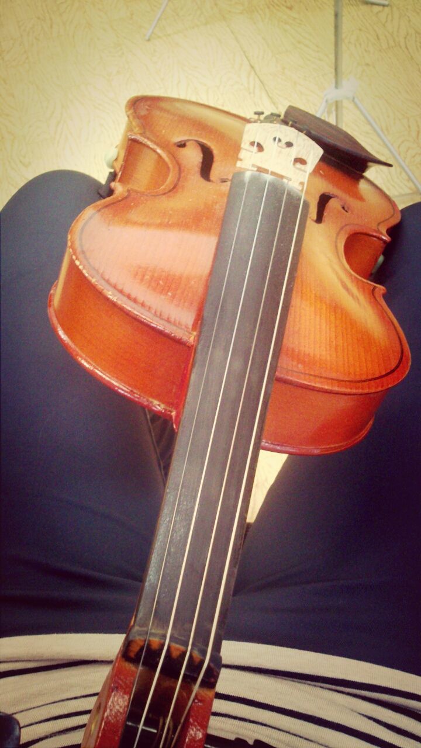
How long is the violin bridge near column 279, row 152, as best you can tell in cm?
~4.2 centimeters.
Estimate the distance between the camera and the violin bridge near column 279, row 152. Answer in cm.
~29.6 centimeters.
What depth does the camera see the violin body near column 175, row 261 at in cm?
~23.8 centimeters.
